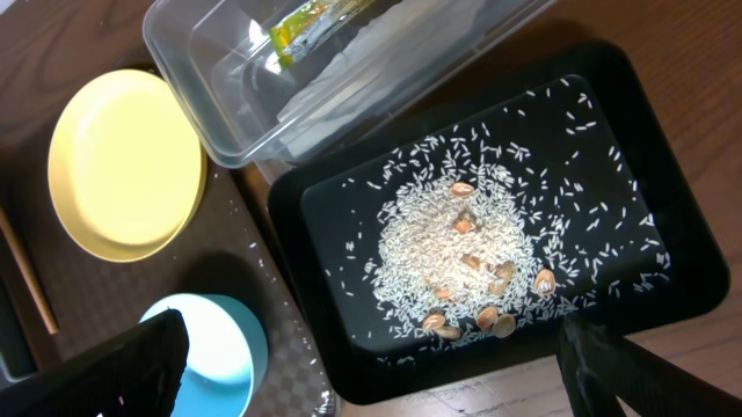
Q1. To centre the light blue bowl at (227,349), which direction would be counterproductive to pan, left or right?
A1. right

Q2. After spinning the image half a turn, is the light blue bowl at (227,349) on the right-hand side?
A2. yes

